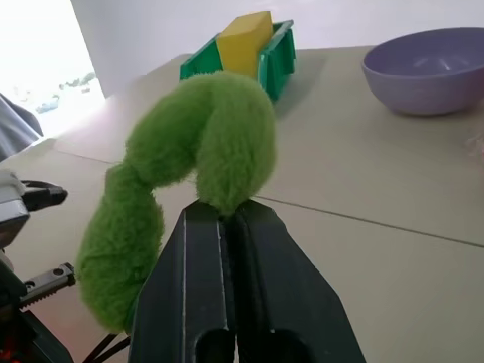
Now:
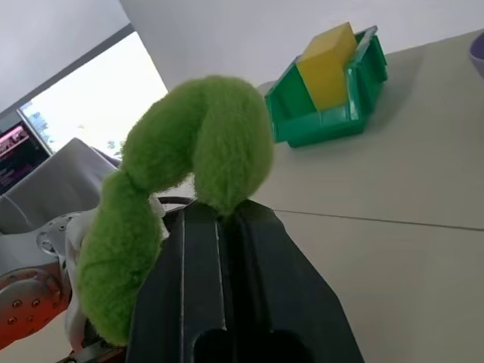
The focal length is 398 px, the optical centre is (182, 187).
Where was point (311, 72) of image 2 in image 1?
[228, 51]
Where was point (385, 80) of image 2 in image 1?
[292, 73]
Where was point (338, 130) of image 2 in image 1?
hidden
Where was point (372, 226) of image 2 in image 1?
hidden
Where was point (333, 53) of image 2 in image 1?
[251, 37]
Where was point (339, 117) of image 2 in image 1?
hidden
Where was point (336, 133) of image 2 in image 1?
hidden
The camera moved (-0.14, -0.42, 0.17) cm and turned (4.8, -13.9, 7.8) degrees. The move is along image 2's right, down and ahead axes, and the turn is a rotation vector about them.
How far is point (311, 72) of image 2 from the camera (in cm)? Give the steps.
Match in image 1: (228, 51)
Lens distortion: small
With the camera's turn undone = (228, 51) rotated by (-4.8, 13.9, -7.8) degrees = (310, 69)
Shift in y = 69 - 72 = -3 px, too small to triangulate
Depth ≈ 50.6 cm
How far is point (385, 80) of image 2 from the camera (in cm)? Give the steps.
Match in image 1: (292, 73)
Lens distortion: small
With the camera's turn undone = (292, 73) rotated by (-4.8, 13.9, -7.8) degrees = (385, 77)
Shift in y = 77 - 80 = -3 px, too small to triangulate
Depth ≈ 55.8 cm
